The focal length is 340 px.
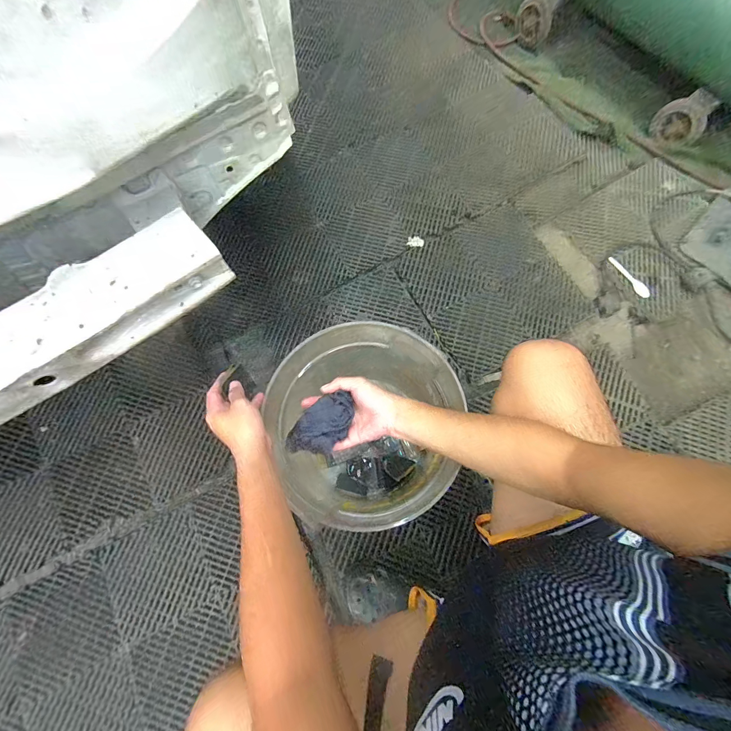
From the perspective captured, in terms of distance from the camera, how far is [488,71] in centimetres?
107.6

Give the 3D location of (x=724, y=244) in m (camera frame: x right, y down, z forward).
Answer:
(0.928, -0.313, 0.867)

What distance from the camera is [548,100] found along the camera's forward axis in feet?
3.42

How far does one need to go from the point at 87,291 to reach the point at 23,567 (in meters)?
0.74

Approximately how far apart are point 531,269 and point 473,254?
15.7cm

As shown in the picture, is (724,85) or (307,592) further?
(724,85)

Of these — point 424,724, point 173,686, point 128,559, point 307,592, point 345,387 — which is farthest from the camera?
point 128,559

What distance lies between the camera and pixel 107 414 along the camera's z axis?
799 millimetres

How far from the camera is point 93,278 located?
0.39m

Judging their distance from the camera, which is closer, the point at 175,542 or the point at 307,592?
the point at 307,592

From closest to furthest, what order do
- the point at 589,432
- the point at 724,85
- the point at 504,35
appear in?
the point at 589,432 < the point at 724,85 < the point at 504,35

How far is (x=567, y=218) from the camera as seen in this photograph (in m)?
0.94

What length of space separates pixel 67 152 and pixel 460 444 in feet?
1.60

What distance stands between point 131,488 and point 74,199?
2.085 feet

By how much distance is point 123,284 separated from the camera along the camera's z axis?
0.39 m

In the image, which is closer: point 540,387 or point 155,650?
point 540,387

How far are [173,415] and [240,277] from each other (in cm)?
39.1

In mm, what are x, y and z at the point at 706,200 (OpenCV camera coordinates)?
(944, -457, 928)

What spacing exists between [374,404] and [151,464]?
60.1 centimetres

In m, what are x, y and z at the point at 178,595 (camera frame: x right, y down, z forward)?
(-0.388, 0.478, 0.696)

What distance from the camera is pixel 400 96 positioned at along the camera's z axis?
42.38 inches

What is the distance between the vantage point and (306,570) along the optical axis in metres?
0.37

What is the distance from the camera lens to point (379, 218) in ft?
3.16
